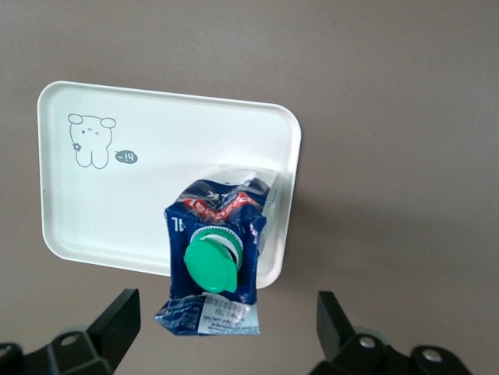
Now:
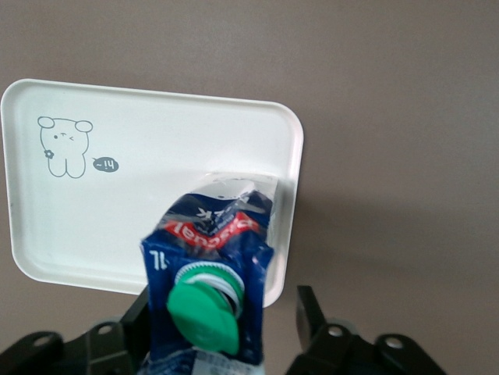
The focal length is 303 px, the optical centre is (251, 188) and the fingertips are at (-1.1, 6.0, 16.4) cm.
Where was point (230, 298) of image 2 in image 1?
[232, 252]
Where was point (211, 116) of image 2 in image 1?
[220, 116]
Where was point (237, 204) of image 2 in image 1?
[240, 187]
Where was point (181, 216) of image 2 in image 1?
[194, 195]
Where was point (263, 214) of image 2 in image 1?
[261, 195]
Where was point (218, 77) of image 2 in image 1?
[227, 81]
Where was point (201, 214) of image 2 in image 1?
[210, 195]
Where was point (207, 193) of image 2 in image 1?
[215, 179]
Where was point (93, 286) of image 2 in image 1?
[113, 265]
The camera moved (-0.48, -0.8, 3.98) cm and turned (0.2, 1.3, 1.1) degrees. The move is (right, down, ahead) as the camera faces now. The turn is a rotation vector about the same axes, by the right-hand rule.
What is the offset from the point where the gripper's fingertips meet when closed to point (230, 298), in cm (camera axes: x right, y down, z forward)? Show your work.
Same point in image 1: (232, 252)
Lens distortion: small
With the camera's turn undone = (232, 252) rotated by (-0.2, -1.3, -1.1) degrees = (226, 254)
Parallax in y = 254 - 298 = -44 px
Pixels from centre = 254 - 188 = 66 px
Depth = (focal length * move down - pixels from centre * move ahead) / parallax = (303 * (-0.8) - 66 * 3.98) / (-44) = (-242.4 - 262.68) / (-44) = -505.08 / (-44) = 11.5 cm
Right of the camera = (x - centre x) * depth / focal length = (230 - 251) * 11.5 / 303 = -0.8 cm
Down from the camera = (y - centre y) * depth / focal length = (298 - 188) * 11.5 / 303 = 4.2 cm
Offset = (right, down, depth) - fingertips = (-0.8, 4.2, 11.5) - (-1.1, 6.0, 16.4) = (0.3, -1.8, -4.9) cm
Between the fingers? no
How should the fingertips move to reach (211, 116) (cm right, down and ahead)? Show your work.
Same point in image 1: (220, 116)
Lens distortion: small
With the camera's turn undone = (220, 116) rotated by (-0.2, -1.3, -1.1) degrees = (212, 118)
Parallax in y = 118 - 116 = 2 px, too small to triangulate
Depth by eye ~ 30.4 cm
Right of the camera = (x - centre x) * depth / focal length = (211 - 251) * 30.4 / 303 = -4.0 cm
Down from the camera = (y - centre y) * depth / focal length = (116 - 188) * 30.4 / 303 = -7.2 cm
Offset = (right, down, depth) - fingertips = (-4.0, -7.2, 30.4) - (-1.1, 6.0, 16.4) = (-2.9, -13.2, 14.0) cm
Between the fingers? no
